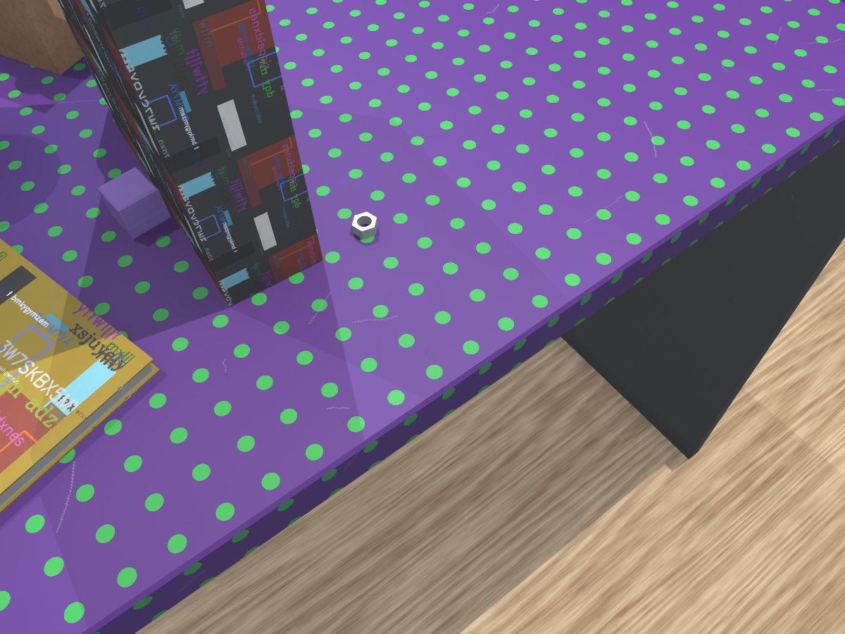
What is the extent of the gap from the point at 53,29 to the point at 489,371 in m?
0.37

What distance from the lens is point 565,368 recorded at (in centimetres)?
112.3

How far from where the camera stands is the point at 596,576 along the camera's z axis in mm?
943

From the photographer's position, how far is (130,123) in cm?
36.5

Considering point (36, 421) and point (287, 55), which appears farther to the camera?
point (287, 55)

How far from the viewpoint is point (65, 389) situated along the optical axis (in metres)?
0.34

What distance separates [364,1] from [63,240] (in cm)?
28.3

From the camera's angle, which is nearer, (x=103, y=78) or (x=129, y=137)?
(x=103, y=78)

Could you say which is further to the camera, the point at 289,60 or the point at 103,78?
the point at 289,60

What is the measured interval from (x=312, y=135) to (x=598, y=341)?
2.331ft

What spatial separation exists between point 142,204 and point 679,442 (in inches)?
33.54

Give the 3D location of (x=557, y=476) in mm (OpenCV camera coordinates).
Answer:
(191, 226, 1023)

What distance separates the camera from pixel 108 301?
0.39m

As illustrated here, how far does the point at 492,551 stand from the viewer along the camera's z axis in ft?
3.17

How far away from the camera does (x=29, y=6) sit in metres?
0.46

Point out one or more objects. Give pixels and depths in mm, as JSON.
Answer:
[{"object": "block", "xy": [134, 202], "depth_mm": 395}]

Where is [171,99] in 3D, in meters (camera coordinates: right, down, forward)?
(-0.097, -0.084, 0.279)

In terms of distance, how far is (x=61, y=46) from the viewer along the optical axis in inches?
19.37
